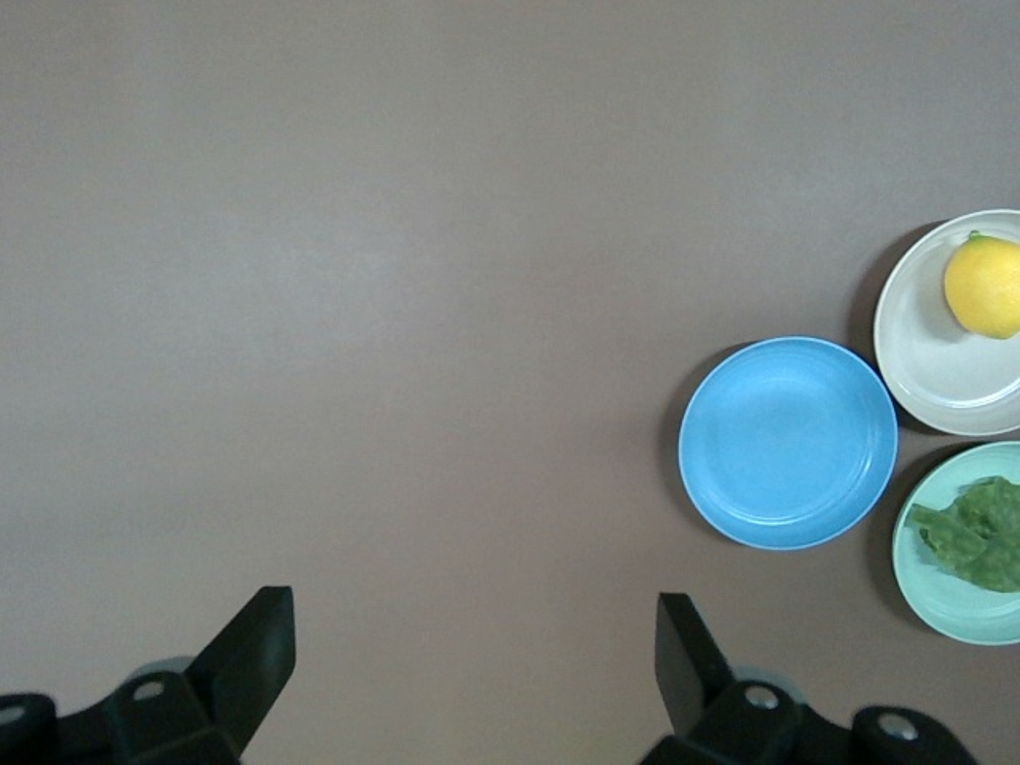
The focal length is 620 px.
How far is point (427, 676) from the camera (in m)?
0.626
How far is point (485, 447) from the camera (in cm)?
59.1
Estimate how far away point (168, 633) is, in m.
0.626
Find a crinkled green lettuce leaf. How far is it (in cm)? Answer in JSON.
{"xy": [972, 534], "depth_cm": 56.3}
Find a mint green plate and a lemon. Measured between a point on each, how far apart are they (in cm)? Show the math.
Mint green plate: pixel (953, 606), depth ≈ 59.1 cm
Lemon: pixel (982, 271), depth ≈ 50.1 cm
Gap across the image ≈ 30.9 cm
Depth gap = 59.1 - 50.1 = 9.0 cm
Total distance = sqrt(gap across the image^2 + depth gap^2) = sqrt(30.9^2 + 9.0^2) = 32.2 cm
